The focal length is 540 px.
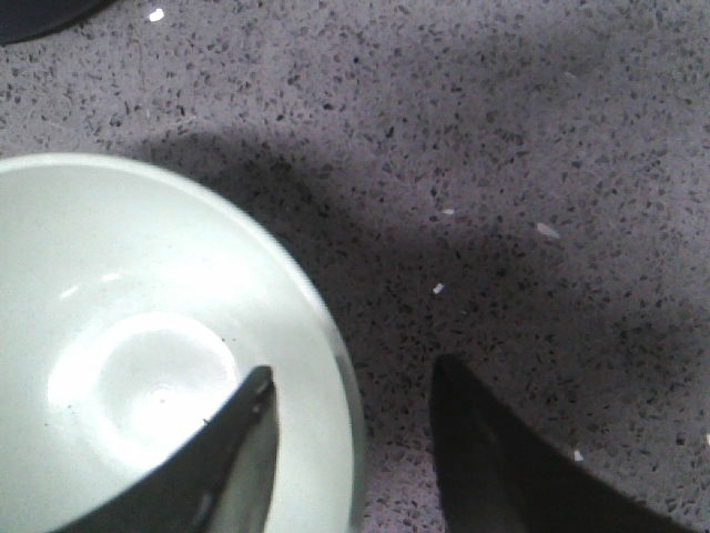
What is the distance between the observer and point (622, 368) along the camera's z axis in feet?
0.55

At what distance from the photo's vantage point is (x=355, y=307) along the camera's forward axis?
0.17 meters

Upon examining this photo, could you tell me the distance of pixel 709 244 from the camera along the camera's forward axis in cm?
16.9

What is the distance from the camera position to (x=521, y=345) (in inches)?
6.71

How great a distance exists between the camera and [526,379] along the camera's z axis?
170 millimetres

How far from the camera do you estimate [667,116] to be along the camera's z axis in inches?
6.74

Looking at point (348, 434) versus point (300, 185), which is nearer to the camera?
point (348, 434)

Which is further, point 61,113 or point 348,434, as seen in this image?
point 61,113

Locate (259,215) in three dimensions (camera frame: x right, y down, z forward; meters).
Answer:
(-0.030, -0.012, 0.178)

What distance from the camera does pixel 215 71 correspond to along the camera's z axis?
180mm

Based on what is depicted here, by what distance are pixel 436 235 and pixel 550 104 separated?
0.06m

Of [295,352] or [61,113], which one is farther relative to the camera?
[61,113]

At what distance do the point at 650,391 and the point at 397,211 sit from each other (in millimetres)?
94

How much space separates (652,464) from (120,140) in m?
0.20

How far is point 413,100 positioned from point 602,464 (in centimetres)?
12.7

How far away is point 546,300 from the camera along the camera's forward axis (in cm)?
17.1

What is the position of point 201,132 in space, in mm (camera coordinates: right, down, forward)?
(-49, -40, 180)

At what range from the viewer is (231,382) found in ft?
0.57

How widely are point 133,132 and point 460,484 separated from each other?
0.15m

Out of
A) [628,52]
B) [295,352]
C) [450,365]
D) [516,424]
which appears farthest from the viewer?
[628,52]

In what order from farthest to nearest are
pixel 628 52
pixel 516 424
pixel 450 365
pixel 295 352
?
pixel 628 52, pixel 295 352, pixel 450 365, pixel 516 424

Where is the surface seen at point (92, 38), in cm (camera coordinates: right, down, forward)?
(-8.6, -7.1, 18.3)

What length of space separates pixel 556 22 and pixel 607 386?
115 millimetres
